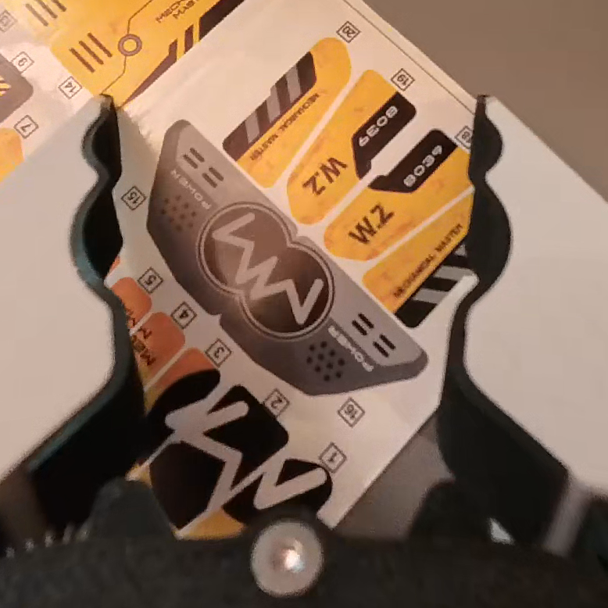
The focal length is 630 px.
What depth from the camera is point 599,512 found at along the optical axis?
6.7 centimetres

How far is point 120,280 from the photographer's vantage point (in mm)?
145

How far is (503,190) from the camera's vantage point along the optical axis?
10.0 cm

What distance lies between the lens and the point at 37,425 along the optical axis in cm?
7.1

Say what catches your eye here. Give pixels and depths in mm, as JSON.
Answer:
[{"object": "glossy paper sticker sheet", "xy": [73, 29], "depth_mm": 145}]

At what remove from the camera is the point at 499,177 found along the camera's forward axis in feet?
0.34

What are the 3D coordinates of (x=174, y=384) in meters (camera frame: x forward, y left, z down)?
(0.145, 0.028, 0.015)

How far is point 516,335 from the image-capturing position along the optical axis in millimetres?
80

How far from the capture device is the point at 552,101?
0.15 m

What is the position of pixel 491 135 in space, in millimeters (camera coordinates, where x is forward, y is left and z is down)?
(117, -36, -33)

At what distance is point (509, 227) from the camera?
0.312 ft
